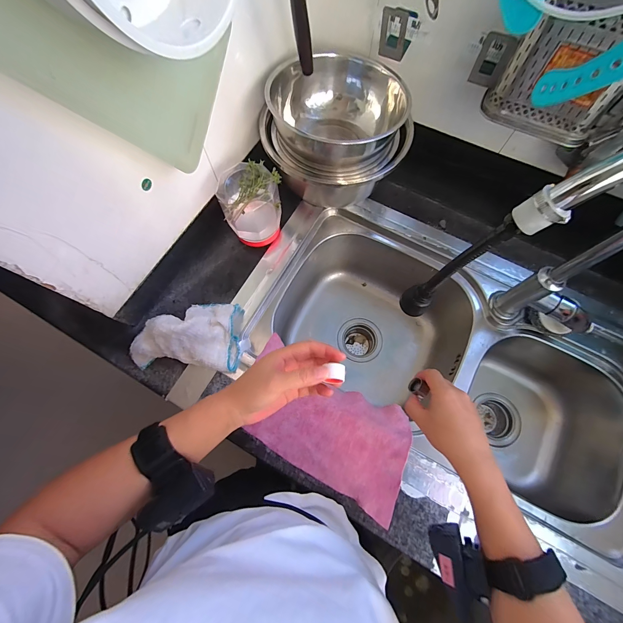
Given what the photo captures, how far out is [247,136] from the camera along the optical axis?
56.9 cm

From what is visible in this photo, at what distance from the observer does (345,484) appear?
0.461 m

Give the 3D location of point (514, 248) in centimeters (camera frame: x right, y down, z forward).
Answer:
(42.9, -13.3, 62.6)

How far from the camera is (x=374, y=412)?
0.511m

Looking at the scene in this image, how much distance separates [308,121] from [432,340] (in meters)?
0.541

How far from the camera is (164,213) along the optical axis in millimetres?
479

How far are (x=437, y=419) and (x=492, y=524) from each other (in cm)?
10.5

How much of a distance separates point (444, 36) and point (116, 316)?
71.6 centimetres

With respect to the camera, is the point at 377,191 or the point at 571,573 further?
the point at 377,191

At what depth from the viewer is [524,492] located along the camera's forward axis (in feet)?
1.961

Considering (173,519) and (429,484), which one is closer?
(173,519)

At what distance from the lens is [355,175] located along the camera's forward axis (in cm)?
55.9

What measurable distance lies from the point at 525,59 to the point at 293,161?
36.1cm

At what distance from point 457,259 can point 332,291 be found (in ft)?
1.471

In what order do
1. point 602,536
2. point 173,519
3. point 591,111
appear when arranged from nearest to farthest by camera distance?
point 173,519, point 591,111, point 602,536

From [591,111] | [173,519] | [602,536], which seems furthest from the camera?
[602,536]

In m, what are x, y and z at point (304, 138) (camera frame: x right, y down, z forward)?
(-0.011, -0.291, 0.501)

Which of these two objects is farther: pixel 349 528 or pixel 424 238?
pixel 424 238

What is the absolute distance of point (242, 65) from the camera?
1.541ft

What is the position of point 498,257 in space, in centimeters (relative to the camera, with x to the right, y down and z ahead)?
(37.6, -10.7, 59.5)

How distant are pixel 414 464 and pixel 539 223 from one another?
0.392 meters

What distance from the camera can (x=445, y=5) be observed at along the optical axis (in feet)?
1.522

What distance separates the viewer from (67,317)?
21.85 inches
